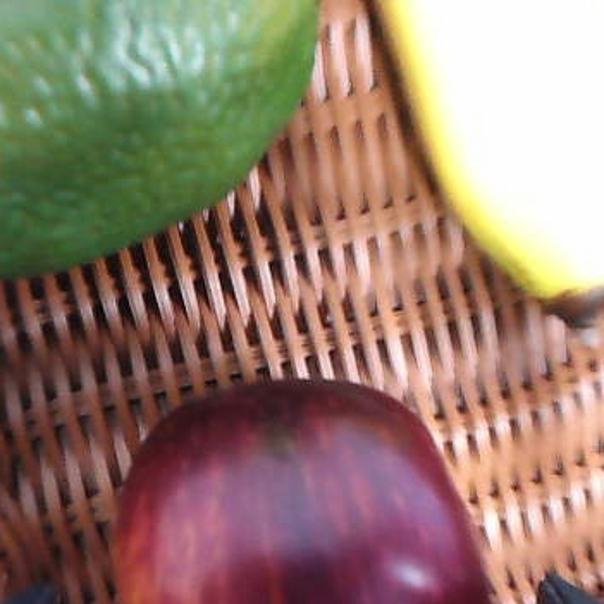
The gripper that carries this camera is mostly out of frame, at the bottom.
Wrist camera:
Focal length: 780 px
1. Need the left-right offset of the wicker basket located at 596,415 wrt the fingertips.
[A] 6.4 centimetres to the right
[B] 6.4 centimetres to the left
A
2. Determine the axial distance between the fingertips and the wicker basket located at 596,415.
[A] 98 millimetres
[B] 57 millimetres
B
